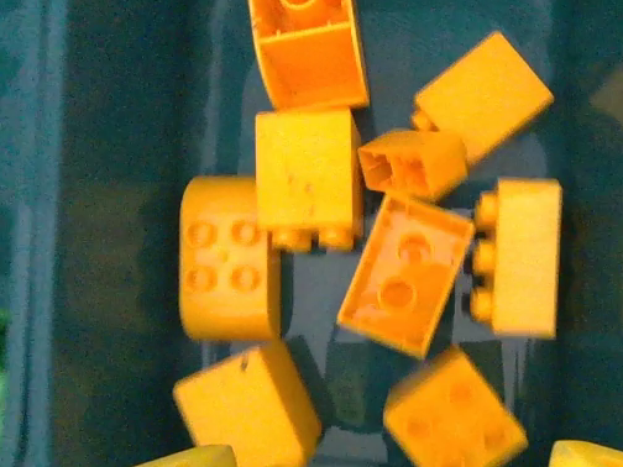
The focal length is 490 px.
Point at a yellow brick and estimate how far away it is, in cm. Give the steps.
Pixel: (444, 416)
Endpoints: (408, 456), (494, 392)
Apparent size = sqrt((494 - 408)^2 + (456 - 392)^2) = 107 px
Physical size ≈ 3.2 cm
Distance from the camera = focal length * physical size / apparent size = 490 * 3.2 / 107 = 14.7 cm
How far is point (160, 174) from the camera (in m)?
0.17
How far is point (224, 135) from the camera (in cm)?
19.1
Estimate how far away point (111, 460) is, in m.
0.15
